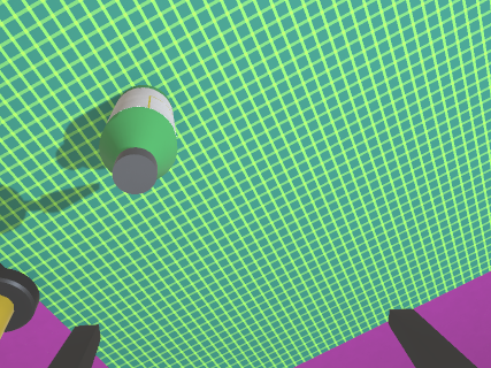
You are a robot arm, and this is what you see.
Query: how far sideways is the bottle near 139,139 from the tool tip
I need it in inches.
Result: 2.3 inches left.
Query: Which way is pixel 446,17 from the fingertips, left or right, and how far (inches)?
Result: 10.4 inches right.
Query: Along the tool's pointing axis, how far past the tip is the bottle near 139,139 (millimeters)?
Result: 150 millimeters.
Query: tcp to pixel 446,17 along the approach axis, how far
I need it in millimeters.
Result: 313 millimeters.
